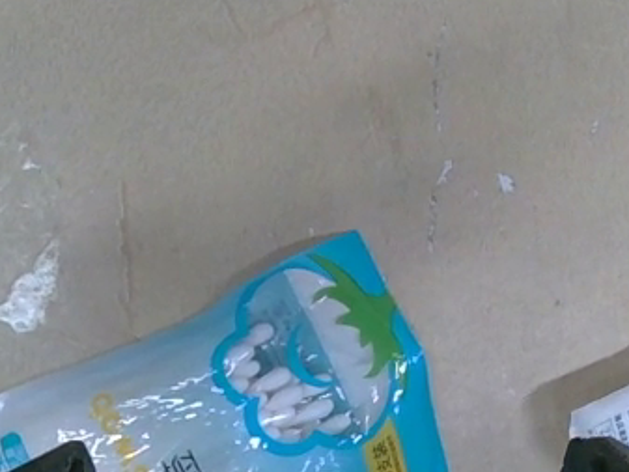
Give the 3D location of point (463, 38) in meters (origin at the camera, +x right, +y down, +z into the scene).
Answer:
(0.049, -0.064, 0.266)

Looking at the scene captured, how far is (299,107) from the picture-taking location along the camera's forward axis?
10.17 inches

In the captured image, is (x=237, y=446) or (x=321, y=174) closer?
(x=237, y=446)

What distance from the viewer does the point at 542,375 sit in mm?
274

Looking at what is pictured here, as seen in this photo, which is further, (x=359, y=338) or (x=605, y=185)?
(x=605, y=185)

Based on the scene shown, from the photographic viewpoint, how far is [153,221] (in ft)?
0.828

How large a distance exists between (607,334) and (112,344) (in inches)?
6.65

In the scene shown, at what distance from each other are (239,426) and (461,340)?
0.267 feet

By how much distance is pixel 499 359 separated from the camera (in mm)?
272

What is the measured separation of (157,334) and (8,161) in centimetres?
6.6

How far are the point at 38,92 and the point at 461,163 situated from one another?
0.132m

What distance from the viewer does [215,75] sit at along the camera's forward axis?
0.834 feet

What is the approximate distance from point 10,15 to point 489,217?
158 millimetres

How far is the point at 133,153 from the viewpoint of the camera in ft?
0.823

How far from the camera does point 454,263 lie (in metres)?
0.268

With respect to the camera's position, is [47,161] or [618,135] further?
[618,135]

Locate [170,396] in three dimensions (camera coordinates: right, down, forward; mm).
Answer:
(-42, 48, 240)

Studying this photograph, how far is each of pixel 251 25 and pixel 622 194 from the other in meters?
0.138

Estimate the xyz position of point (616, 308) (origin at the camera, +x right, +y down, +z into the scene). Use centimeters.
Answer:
(10.8, 2.6, 27.8)

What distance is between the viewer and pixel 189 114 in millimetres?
253

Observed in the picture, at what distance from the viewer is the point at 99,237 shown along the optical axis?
0.821 feet
